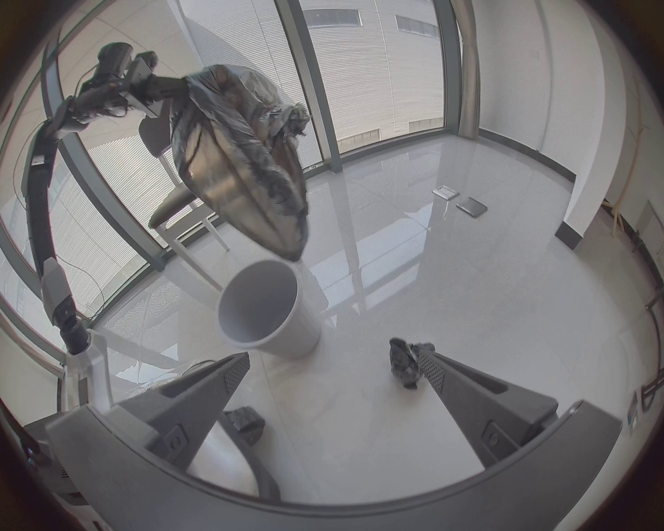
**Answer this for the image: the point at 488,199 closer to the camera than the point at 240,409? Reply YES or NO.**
NO

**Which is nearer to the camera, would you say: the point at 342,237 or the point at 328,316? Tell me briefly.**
The nearer one is the point at 328,316.

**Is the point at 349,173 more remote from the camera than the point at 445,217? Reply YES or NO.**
YES

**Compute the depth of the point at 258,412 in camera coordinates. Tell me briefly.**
The depth is 41.0 centimetres.

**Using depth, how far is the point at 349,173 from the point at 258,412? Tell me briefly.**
approx 135.1 centimetres

